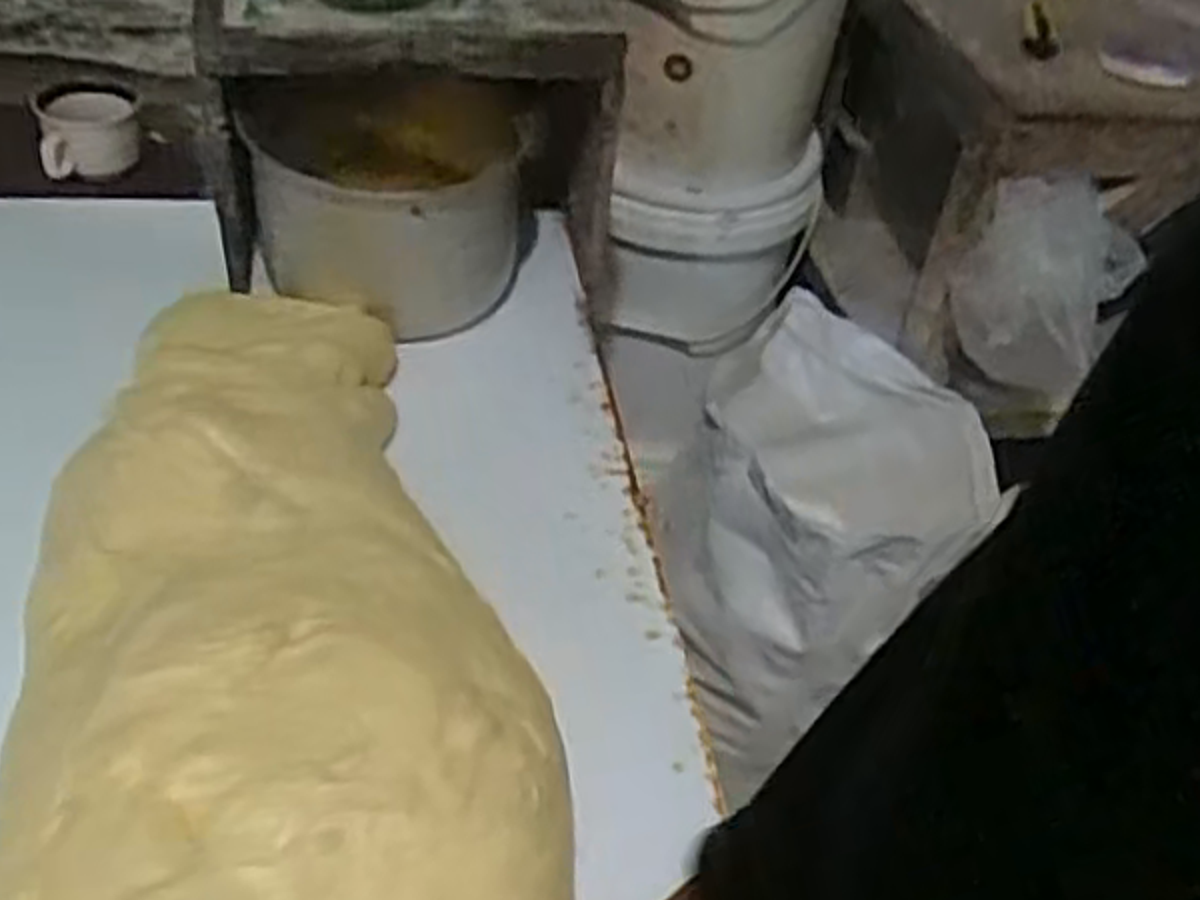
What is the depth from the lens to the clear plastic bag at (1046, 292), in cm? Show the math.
Opposite edges: (1092, 184), (988, 382)
Physical size across the view ≈ 21.6 cm
Size in the image = √((1092 - 988)² + (382 - 184)²) = 224 px
Focal length ≈ 1260 px
Distance from the camera = focal length × physical size / size in the image = 1260 × 21.6 / 224 = 121.5 cm
